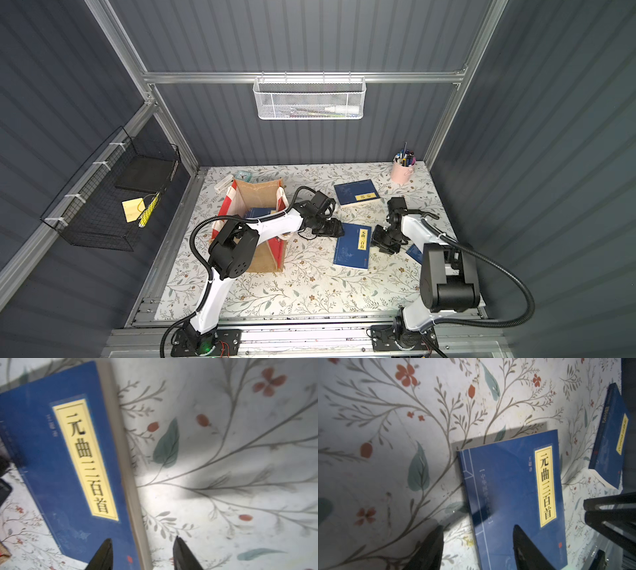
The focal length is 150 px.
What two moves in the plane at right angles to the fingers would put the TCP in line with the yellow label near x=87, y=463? Left: 4.6 cm, up: 3.8 cm
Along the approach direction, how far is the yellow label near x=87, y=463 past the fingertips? 3.9 cm
